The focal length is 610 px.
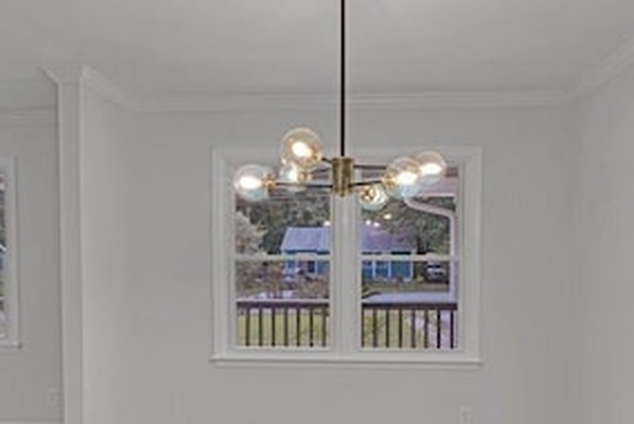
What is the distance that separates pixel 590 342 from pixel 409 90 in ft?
6.63

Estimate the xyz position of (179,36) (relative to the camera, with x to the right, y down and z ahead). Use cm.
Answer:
(-67, -86, 314)

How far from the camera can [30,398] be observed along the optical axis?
192 inches

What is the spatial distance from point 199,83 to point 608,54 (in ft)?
8.07

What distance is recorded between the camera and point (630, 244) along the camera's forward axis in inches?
123

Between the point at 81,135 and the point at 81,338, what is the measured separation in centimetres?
119

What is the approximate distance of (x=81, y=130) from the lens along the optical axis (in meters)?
3.67

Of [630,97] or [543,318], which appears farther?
[543,318]

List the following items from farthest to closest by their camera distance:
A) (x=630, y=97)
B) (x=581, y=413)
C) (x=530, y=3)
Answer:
(x=581, y=413)
(x=630, y=97)
(x=530, y=3)

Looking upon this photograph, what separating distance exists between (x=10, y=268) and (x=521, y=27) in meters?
4.16

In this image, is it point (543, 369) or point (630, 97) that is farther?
point (543, 369)

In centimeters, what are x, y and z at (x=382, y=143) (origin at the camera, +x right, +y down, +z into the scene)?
(48, -46, 426)

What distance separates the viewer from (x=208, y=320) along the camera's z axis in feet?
14.3

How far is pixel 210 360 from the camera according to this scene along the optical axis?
4336 millimetres

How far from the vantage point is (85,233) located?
367cm

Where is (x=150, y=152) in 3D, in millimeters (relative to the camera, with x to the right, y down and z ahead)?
(-1164, -403, 4418)

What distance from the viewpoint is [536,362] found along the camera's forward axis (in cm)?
410

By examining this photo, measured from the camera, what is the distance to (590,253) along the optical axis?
3716mm

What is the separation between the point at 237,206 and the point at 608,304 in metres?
2.58

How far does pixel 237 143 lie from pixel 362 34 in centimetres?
157

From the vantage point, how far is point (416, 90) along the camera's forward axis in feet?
13.5

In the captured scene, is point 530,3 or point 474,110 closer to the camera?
point 530,3

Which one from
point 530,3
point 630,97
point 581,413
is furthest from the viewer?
point 581,413
